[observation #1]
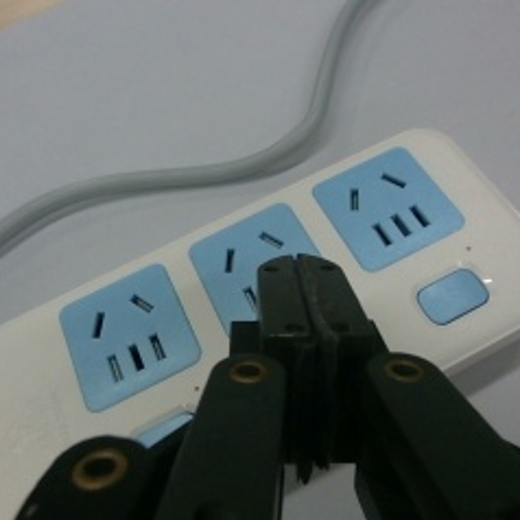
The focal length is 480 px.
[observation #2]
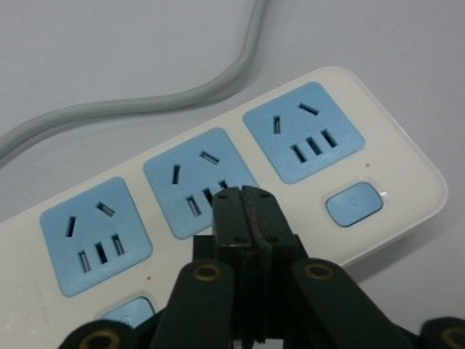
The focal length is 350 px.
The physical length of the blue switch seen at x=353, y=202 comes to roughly 18 mm.
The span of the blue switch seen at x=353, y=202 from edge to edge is 11 mm.
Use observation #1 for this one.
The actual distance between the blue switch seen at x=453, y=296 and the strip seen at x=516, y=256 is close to 22 mm.
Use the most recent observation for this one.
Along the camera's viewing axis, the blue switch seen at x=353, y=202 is 117 mm out.
